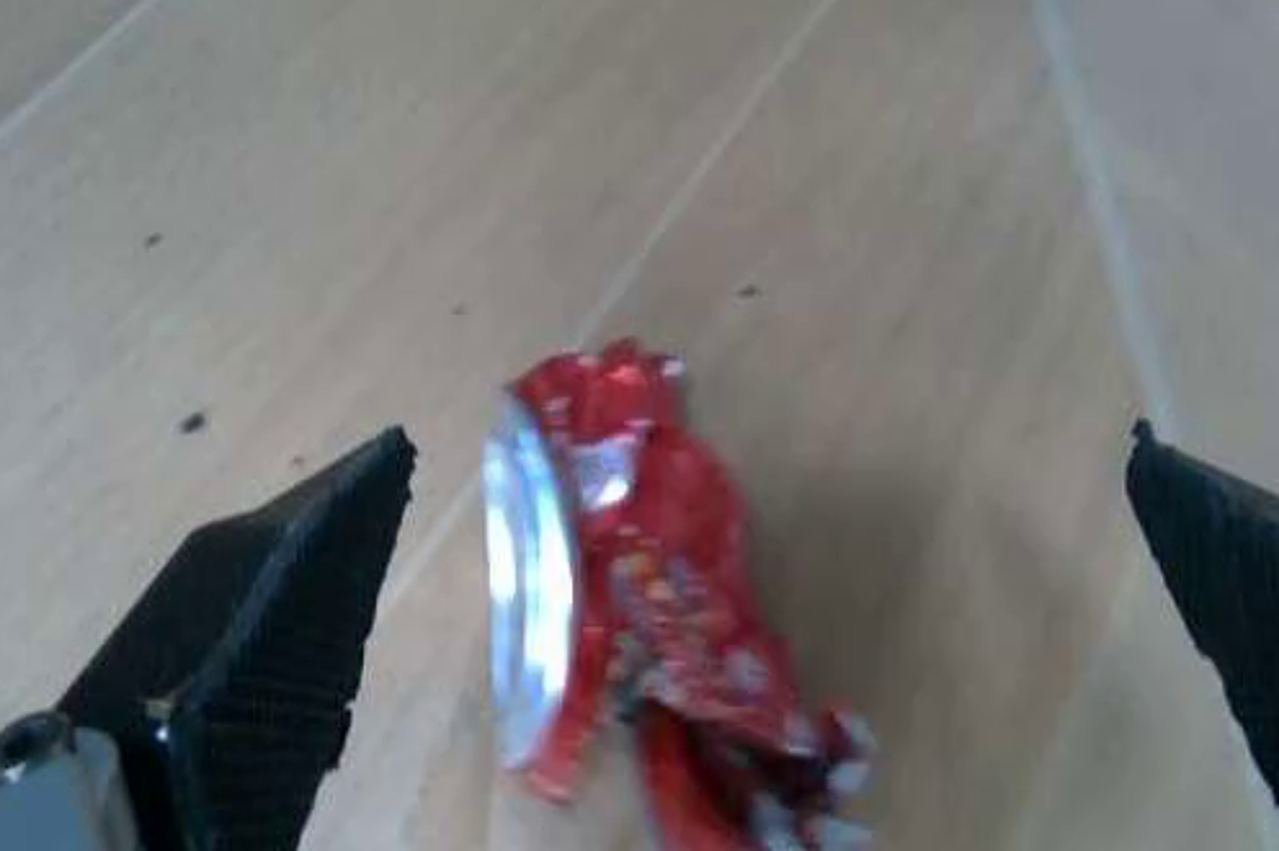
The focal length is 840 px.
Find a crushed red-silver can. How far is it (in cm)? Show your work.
Location: (625, 617)
Edges: (506, 767), (770, 631)
Size in the image = √((770 − 506)² + (767 − 631)²) = 297 px
Actual size ≈ 5.4 cm
Distance = focal length × actual size ÷ size in the image = 840 × 5.4 ÷ 297 = 15.3 cm
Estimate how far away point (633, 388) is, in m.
0.169
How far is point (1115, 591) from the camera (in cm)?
21.1
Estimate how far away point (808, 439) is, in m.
0.214
